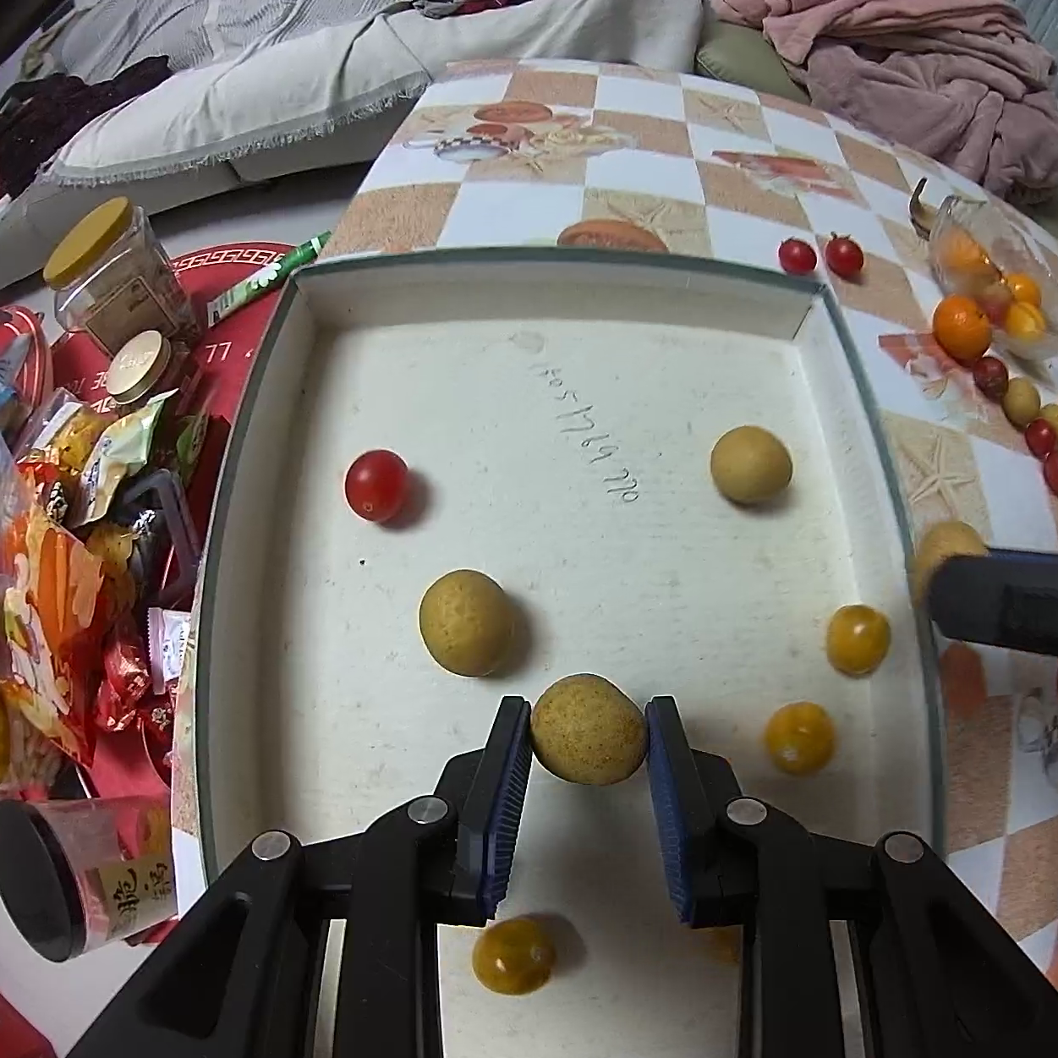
Does the width of the tan round fruit at (x=585, y=726) exceed 1 cm?
A: No
B: Yes
B
I'd like the distance from the camera to the white tray at (x=327, y=715).
A: 13.9 cm
B: 29.7 cm
A
Estimate depth: the red tomato at (x=379, y=479).
A: 30.0 cm
B: 14.2 cm
B
